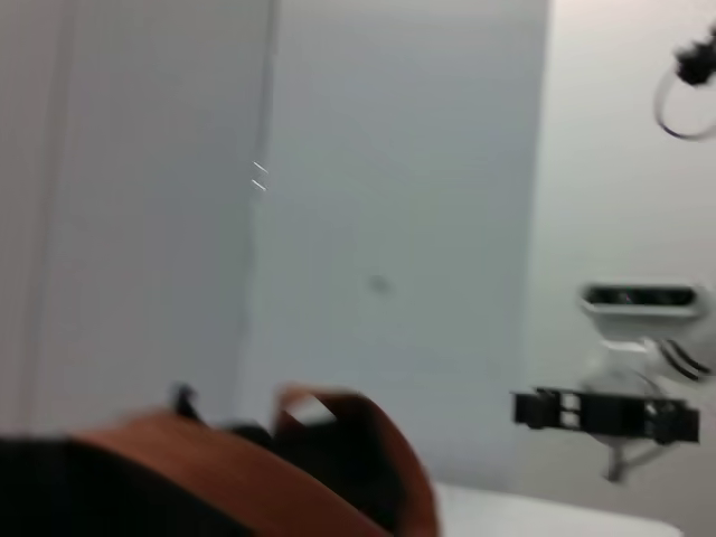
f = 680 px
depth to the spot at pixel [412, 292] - 99cm
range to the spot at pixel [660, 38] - 94cm
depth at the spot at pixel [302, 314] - 103cm
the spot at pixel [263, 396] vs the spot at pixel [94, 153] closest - the spot at pixel [94, 153]
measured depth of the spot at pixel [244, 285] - 105cm
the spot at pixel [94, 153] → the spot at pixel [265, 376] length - 44cm
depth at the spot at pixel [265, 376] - 104cm
